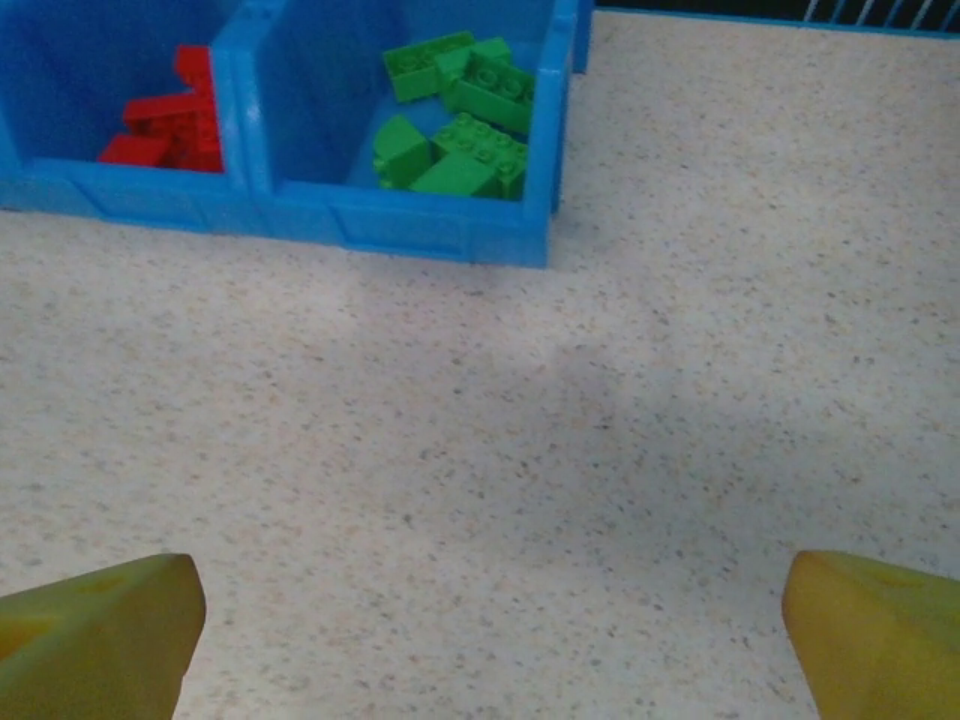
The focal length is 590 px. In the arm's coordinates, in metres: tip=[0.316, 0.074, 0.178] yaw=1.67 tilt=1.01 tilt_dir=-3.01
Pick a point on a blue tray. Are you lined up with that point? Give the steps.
Blue tray: at (305, 96)
Going straight down, the gripper lands at: (516, 668)
Offset right in the image ≈ -0.101 m
Offset up in the image ≈ 0.266 m
Image right, in the arm's axes = (cos(yaw), sin(yaw)) = (cos(1.67), sin(1.67)) = (-0.099, 0.995)
Image up, in the arm's axes = (-sin(yaw), cos(yaw)) = (-0.995, -0.099)
Move = offset right × image right + offset up × image up = -0.101 × (-0.099, 0.995) + 0.266 × (-0.995, -0.099) = (-0.255, -0.127) m
Target = tip + move = (0.316, 0.074) + (-0.255, -0.127) = (0.061, -0.053) m
Distance to move = √((-0.255)² + (-0.127)²) = 0.285 m
Lined up (within 0.02 m)? 0.285 ≥ 0.02, so no
